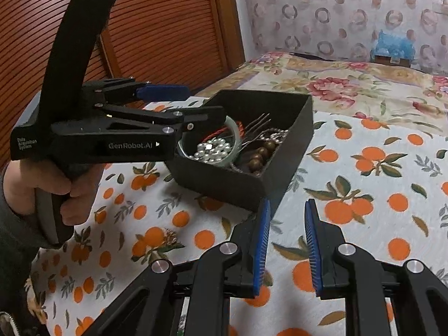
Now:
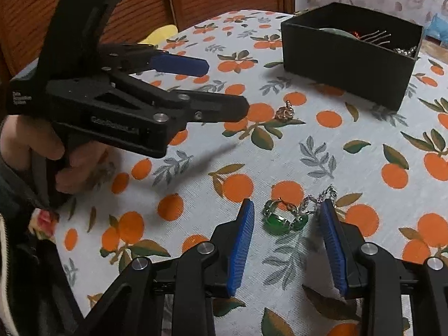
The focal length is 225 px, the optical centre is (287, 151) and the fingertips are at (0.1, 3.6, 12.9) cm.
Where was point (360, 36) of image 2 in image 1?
[244, 127]
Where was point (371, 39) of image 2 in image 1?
[254, 128]
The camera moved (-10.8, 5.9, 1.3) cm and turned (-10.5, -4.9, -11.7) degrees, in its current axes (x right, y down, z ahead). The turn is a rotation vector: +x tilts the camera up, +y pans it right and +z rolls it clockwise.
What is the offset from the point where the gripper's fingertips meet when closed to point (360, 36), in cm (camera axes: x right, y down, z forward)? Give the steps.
Same point in image 1: (244, 127)
Lens distortion: too large to triangulate
Depth by eye ≈ 26.1 cm
Right of the camera ≈ 9.8 cm
Down from the camera ≈ -15.4 cm
Offset = (right, down, depth) − fingertips = (9.8, -15.4, 26.1) − (0.1, 3.6, 12.9) = (9.7, -19.0, 13.2) cm
Between the fingers? no
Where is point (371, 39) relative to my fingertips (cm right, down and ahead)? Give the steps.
Same point in image 1: (254, 128)
Lens distortion: too large to triangulate
Depth by eye ≈ 24.8 cm
Right of the camera ≈ 10.8 cm
Down from the camera ≈ -14.4 cm
Offset = (right, down, depth) − fingertips = (10.8, -14.4, 24.8) − (0.1, 3.6, 12.9) = (10.7, -18.0, 11.9) cm
Between the fingers? no
